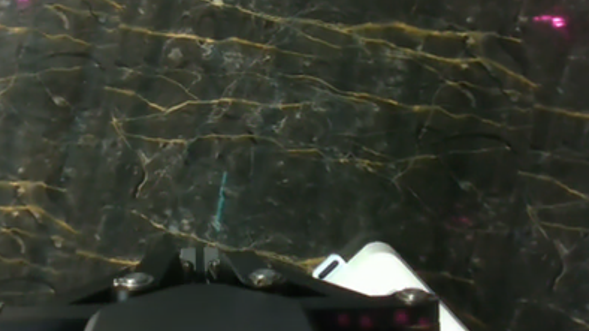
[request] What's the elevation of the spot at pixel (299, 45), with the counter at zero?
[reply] approximately 0.0 cm
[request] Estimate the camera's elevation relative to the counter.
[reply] approximately 41.6 cm
